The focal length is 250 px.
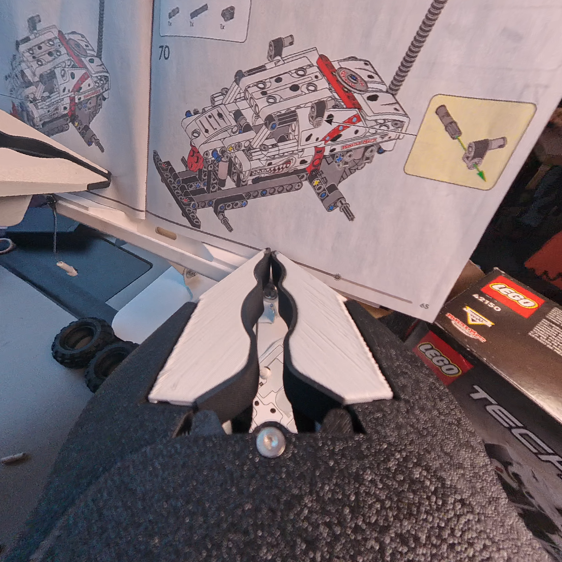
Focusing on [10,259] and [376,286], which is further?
[10,259]

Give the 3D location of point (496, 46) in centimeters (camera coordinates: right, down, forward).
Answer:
(7.7, -8.5, 9.3)

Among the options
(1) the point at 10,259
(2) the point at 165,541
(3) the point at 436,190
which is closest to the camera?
(2) the point at 165,541

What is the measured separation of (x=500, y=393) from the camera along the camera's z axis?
0.488 ft

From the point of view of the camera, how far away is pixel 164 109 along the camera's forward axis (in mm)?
149

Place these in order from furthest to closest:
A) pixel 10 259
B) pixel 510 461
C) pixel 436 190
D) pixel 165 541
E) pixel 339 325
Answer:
pixel 10 259, pixel 510 461, pixel 436 190, pixel 339 325, pixel 165 541

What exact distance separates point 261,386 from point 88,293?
0.266 metres

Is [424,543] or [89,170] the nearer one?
[424,543]

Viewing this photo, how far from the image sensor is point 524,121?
0.096 m

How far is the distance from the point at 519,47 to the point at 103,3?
207 mm

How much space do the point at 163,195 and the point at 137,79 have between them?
0.217 feet

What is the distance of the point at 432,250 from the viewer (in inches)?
4.69

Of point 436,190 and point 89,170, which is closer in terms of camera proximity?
point 436,190

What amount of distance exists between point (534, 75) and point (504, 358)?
138mm

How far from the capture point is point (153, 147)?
0.159 metres

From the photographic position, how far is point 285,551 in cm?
3.9

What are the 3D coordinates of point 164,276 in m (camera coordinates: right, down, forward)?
(-0.170, -0.008, 0.363)

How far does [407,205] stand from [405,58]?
58mm

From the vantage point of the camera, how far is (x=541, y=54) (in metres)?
0.090

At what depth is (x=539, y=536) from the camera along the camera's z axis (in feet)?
0.518

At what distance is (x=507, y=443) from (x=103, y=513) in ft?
0.673

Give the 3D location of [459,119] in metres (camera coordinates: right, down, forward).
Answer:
(0.071, -0.065, 0.103)

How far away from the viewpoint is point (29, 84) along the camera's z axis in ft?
0.581
